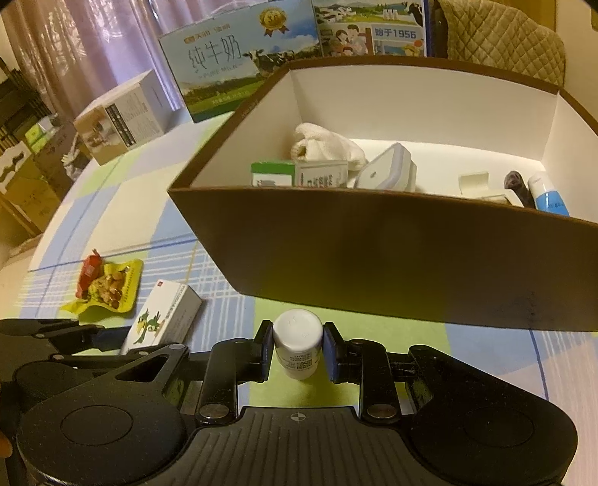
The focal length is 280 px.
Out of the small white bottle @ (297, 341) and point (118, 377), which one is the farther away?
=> the small white bottle @ (297, 341)
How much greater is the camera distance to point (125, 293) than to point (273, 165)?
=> 9.9 centimetres
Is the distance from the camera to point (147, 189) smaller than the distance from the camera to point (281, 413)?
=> nope
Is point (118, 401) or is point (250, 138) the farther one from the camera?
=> point (250, 138)
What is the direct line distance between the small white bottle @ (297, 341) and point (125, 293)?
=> 23.0 centimetres
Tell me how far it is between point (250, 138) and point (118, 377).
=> 21.8 centimetres
